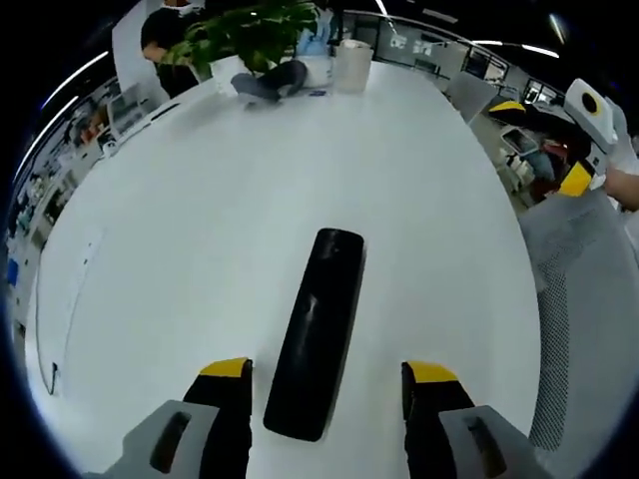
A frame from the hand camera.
dist point (357, 197) to point (282, 261)? (in mm) A rough figure will do.
99 mm
Which has the lower depth value, point (443, 331) or point (500, 191)?
Point (443, 331)
Measure how far point (156, 248) and point (443, 331) are from each other. (in mm) A rough figure will do.
280 mm
What depth would a depth sensor at the camera report for point (357, 197)? (in mm) A rough figure will do.
204 mm
How far off is point (156, 248) from whoever took this picture? (in mm) A rough figure will do.
165 mm
